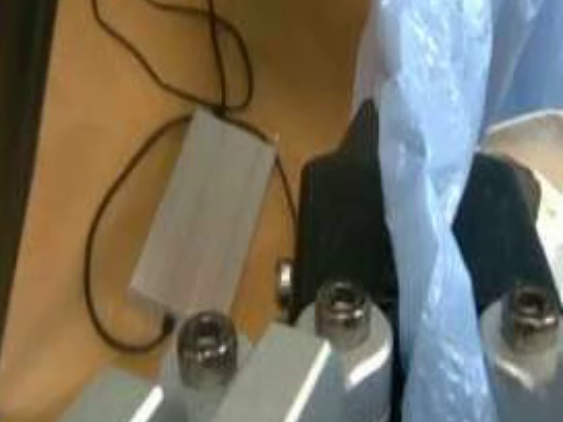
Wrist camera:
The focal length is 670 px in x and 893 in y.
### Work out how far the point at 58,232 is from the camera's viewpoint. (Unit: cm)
92.6 centimeters

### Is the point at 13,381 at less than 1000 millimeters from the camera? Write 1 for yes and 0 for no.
1

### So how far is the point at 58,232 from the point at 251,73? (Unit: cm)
36.4 centimeters

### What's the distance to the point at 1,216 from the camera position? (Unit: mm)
564 millimeters

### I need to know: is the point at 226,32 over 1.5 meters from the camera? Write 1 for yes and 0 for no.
0

